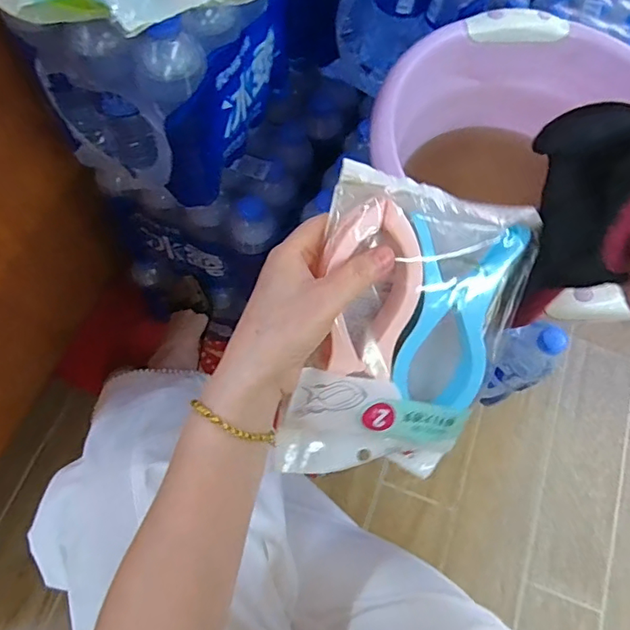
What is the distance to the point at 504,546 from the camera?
955mm

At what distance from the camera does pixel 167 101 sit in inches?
17.46

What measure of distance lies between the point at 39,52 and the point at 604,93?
58.2cm

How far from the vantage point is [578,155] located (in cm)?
28.7

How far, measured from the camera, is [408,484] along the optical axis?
0.970 metres

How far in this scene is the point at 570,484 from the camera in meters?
1.010

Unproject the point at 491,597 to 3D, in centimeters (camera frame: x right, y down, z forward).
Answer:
(32.0, 51.0, 92.1)

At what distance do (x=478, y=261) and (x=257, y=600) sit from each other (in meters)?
0.314

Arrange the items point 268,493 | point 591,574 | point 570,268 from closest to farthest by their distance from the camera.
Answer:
point 570,268, point 268,493, point 591,574

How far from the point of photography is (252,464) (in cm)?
30.9

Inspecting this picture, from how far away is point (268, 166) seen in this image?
25.12 inches

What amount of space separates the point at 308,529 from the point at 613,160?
39.3 centimetres

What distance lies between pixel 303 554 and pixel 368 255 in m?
0.309

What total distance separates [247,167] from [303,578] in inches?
18.18

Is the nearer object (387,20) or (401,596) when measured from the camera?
(401,596)

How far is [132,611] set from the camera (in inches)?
11.03

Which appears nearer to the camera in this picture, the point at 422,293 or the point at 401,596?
the point at 422,293

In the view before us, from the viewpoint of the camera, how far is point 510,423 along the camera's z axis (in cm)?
102.2

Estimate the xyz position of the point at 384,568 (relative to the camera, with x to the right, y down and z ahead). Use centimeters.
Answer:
(6.7, 24.5, 49.2)

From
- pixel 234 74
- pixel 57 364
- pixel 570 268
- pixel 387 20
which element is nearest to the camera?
pixel 570 268

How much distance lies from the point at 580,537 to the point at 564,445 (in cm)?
17.1

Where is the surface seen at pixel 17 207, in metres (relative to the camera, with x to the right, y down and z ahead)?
(-0.359, -0.129, 0.615)

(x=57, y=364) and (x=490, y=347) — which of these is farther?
(x=57, y=364)
